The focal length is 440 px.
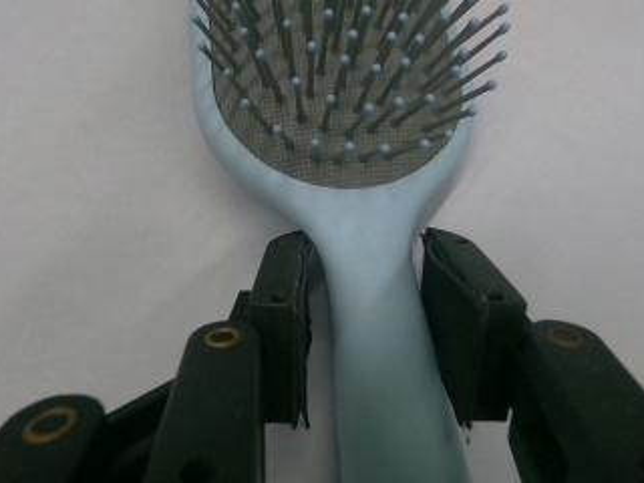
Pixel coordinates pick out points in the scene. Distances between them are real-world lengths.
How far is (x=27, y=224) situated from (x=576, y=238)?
150mm

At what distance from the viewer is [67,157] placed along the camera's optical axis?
0.12 meters

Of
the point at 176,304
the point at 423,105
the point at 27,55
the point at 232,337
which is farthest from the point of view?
the point at 27,55

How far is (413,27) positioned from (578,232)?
0.07 m

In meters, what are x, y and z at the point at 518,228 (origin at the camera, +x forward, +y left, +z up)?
(0.119, -0.053, 0.004)

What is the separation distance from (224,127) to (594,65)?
0.11 metres

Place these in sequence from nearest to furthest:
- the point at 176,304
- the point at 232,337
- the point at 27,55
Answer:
the point at 232,337 → the point at 176,304 → the point at 27,55

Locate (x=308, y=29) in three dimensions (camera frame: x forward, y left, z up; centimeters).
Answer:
(8.8, 0.3, 4.3)

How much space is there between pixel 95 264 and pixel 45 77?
0.205 ft

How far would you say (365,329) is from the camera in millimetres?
87

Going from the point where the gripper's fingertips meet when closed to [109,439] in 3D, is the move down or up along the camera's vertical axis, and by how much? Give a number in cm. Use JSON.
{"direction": "down", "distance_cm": 1.9}

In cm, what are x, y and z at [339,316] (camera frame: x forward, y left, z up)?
(8.9, -0.3, -1.5)

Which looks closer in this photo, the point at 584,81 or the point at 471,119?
the point at 471,119

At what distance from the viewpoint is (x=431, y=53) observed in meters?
0.10

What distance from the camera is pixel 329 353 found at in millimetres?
97

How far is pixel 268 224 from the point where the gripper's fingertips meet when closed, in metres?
0.03

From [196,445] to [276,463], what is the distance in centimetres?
6.3

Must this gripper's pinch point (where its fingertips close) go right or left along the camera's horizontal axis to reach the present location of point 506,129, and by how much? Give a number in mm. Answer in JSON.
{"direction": "right", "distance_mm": 44}

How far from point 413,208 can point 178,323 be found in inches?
2.57

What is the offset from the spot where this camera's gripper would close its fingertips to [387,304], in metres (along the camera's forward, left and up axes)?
(-0.026, -0.004, -0.005)

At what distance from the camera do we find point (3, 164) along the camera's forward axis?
0.12 metres

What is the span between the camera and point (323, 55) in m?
0.09

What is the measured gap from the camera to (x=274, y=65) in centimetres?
9.3

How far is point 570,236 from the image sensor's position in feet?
0.39

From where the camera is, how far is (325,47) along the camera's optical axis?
0.09m

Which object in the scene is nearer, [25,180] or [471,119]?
[471,119]

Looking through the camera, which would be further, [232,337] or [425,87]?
[425,87]
